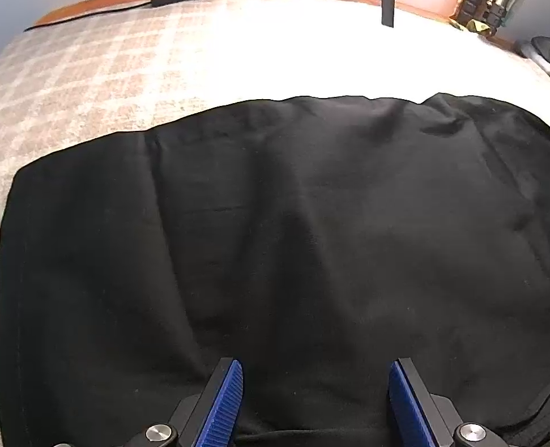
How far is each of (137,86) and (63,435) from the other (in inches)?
8.78

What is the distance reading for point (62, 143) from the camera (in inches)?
7.64

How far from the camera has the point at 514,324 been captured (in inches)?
5.08

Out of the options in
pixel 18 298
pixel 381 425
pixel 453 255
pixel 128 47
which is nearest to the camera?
pixel 381 425

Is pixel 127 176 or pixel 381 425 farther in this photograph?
pixel 127 176

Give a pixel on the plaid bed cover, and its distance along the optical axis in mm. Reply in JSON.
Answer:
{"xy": [97, 86], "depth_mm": 230}

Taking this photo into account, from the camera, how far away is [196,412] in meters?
0.080

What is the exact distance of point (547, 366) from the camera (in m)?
0.114

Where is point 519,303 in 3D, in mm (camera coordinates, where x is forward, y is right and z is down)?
(137, 119, 36)

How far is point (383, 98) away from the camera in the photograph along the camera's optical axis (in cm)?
22.7

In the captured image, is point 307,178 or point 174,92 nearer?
point 307,178

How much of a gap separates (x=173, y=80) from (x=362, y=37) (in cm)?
19.7

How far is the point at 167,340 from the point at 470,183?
183 millimetres

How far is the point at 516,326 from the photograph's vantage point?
128 millimetres

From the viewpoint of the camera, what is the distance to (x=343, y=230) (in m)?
0.151

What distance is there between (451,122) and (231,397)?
225mm

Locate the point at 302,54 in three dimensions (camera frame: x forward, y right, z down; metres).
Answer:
(0.273, 0.019, -0.145)

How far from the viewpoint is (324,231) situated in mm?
149
